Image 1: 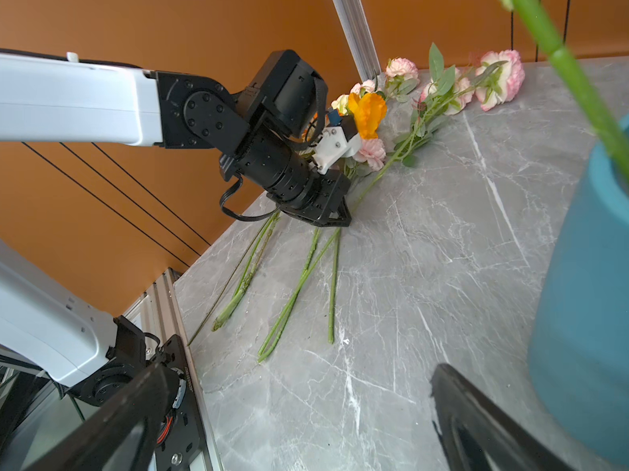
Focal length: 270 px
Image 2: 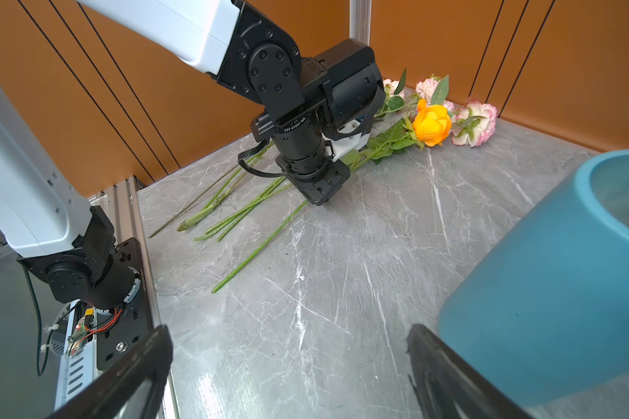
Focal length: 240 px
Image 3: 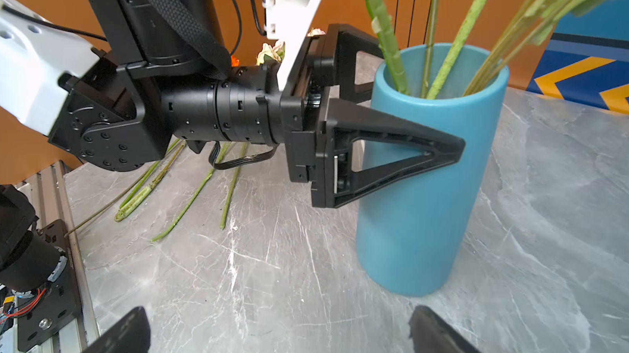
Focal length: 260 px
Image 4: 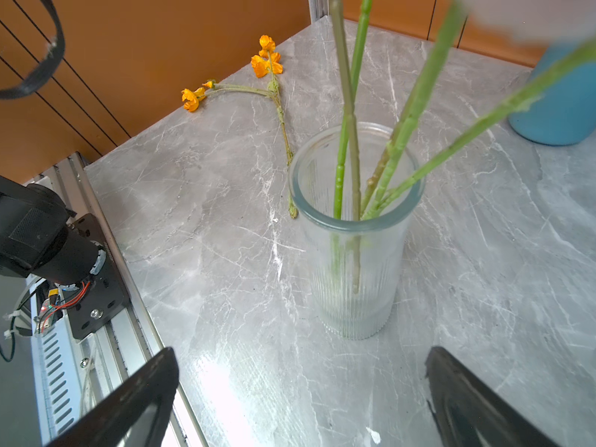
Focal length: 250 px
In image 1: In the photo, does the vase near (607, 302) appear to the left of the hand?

No.

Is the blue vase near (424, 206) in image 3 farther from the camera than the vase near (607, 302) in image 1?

Yes.

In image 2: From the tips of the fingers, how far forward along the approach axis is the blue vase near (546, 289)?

Roughly 35 mm.

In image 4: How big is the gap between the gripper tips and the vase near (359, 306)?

Roughly 106 mm.

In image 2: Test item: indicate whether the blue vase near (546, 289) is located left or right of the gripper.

Right.

